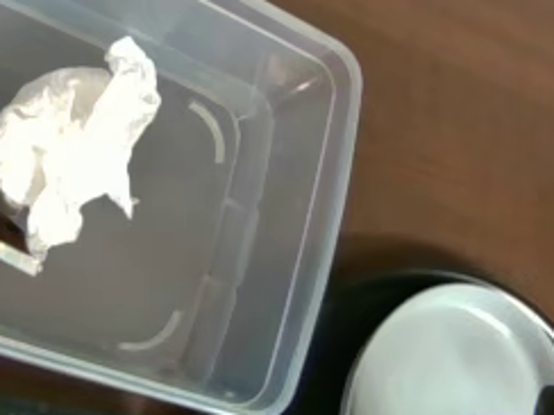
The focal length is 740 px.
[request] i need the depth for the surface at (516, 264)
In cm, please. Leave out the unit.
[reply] 55.7
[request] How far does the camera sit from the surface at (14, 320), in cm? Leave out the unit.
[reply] 36.5
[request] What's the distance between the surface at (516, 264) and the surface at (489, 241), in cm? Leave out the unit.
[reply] 2.9
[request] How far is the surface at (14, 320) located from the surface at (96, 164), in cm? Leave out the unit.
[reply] 9.2
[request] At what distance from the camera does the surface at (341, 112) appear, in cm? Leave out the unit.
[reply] 36.7
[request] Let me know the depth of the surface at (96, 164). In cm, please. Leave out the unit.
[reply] 35.4
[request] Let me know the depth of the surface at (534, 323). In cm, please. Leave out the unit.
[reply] 52.1
